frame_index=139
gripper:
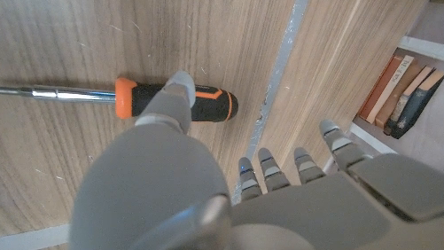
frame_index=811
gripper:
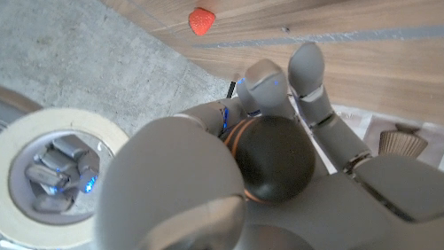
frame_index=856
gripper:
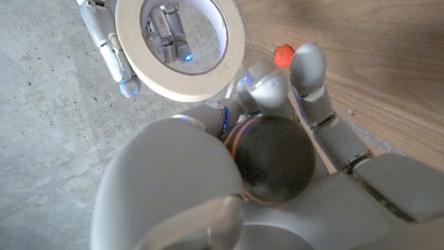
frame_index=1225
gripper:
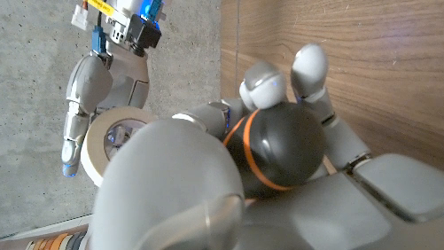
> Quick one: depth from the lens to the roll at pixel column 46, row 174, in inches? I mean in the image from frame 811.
~8.1 in
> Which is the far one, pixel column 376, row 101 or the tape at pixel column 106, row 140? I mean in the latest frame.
The tape at pixel column 106, row 140
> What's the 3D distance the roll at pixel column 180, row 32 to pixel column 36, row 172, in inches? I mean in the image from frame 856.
~40.1 in
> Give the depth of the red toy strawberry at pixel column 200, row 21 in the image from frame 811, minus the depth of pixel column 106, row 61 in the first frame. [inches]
7.9 in
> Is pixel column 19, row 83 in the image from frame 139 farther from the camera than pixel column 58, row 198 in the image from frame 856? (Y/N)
N
